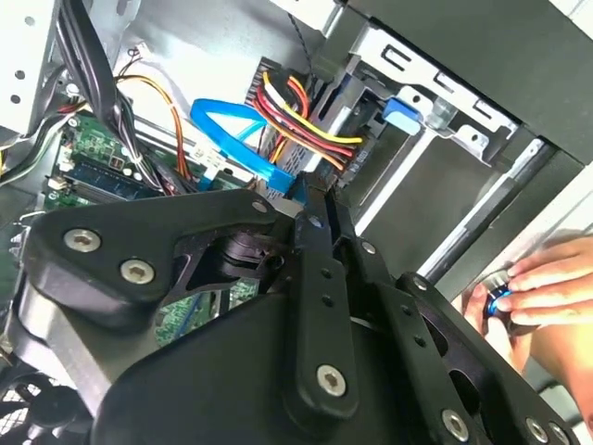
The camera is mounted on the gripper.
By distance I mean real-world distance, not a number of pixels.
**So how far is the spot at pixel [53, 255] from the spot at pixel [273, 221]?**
approx. 2.3 inches

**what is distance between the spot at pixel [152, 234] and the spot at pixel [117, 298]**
approx. 0.8 inches

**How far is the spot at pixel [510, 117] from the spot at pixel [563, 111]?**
approx. 0.8 inches

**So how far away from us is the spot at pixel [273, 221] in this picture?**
approx. 4.3 inches

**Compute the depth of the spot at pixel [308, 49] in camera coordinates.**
approx. 11.2 inches

